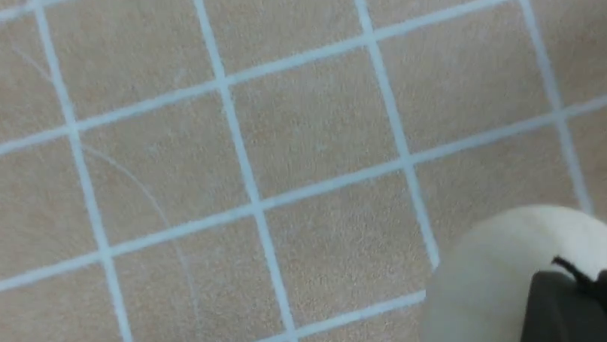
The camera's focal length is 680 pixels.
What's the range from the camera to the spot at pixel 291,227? 20.8 centimeters.
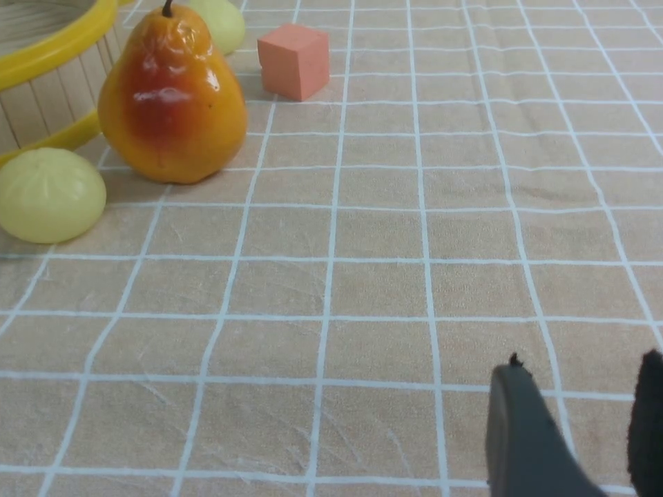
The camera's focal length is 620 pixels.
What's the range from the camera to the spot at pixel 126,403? 25.2 centimeters.
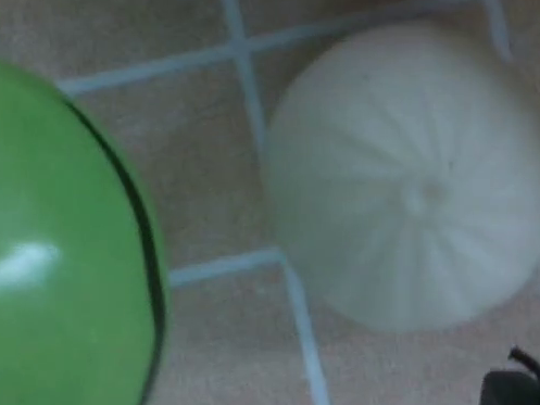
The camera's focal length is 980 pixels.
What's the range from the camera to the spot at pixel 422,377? 19.2 centimeters.
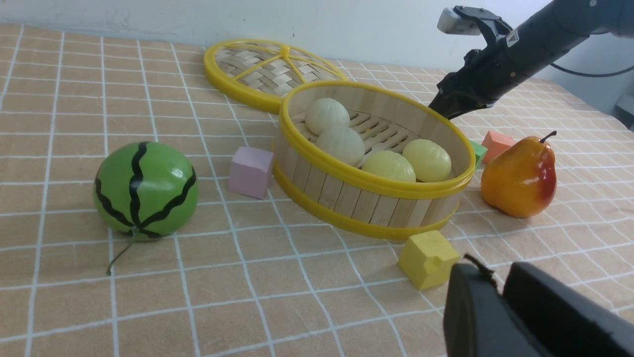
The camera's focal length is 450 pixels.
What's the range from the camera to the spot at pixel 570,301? 9.6 centimeters.
